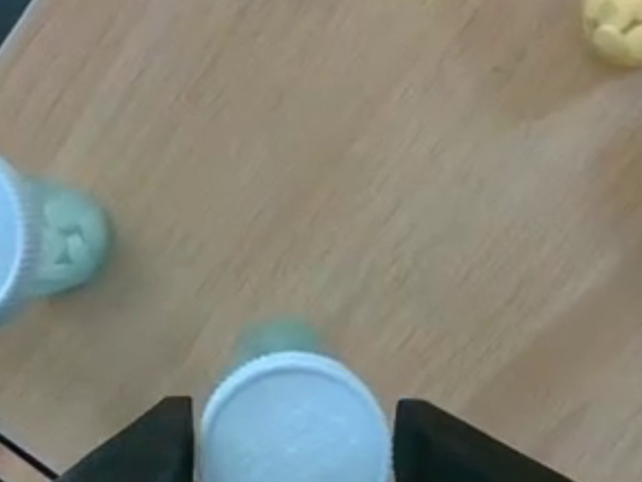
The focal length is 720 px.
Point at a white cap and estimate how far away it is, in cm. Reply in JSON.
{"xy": [293, 443], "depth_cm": 9.0}
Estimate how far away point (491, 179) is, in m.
0.148
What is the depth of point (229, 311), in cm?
15.2
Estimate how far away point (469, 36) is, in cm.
14.5
